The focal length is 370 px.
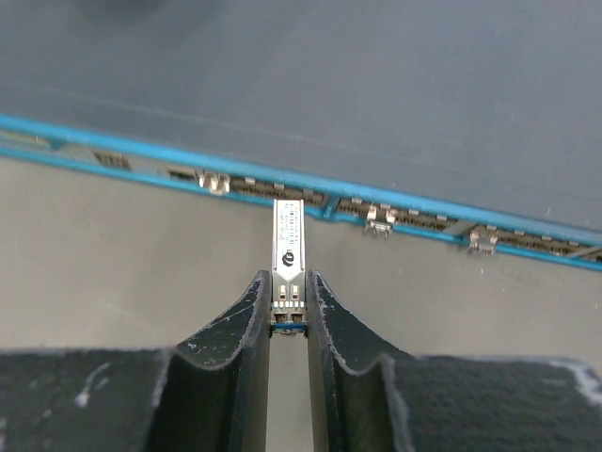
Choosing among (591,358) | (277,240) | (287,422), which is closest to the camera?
(277,240)

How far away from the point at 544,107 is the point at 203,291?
0.645ft

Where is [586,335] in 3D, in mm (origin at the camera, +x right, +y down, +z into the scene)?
(152, 57, 194)

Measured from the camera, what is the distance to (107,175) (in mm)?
200

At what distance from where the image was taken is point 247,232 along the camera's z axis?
197mm

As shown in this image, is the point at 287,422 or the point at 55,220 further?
the point at 55,220

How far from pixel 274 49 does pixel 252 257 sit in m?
0.106

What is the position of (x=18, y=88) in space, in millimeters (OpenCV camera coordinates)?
(-128, -63, 165)

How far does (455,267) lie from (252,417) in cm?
16.4

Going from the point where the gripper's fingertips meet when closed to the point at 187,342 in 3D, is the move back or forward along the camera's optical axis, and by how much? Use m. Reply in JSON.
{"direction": "back", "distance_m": 0.069}

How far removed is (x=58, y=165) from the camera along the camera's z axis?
0.647 feet

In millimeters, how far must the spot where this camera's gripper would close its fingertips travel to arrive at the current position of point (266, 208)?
64

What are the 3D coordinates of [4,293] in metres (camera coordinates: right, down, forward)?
(-0.145, 0.031, 0.178)

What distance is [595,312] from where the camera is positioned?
198mm

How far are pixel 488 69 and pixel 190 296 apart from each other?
193 millimetres

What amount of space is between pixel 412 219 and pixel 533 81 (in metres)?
0.098

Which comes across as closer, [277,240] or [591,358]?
[277,240]

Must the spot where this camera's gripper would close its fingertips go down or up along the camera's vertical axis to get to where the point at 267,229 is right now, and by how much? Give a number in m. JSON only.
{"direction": "up", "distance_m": 0.020}

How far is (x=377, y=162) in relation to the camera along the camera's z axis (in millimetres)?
168

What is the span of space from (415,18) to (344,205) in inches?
4.36

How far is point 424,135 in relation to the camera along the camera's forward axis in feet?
0.573

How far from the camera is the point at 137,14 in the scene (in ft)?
0.604

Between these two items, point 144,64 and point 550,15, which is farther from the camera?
point 550,15

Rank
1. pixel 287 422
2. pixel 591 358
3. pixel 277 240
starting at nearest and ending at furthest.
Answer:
pixel 277 240 < pixel 287 422 < pixel 591 358

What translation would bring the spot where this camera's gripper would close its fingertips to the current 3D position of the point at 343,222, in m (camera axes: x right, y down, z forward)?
(0.027, -0.024, 0.054)

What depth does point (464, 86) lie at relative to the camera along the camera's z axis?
0.186 metres

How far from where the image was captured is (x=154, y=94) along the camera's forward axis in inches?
6.70
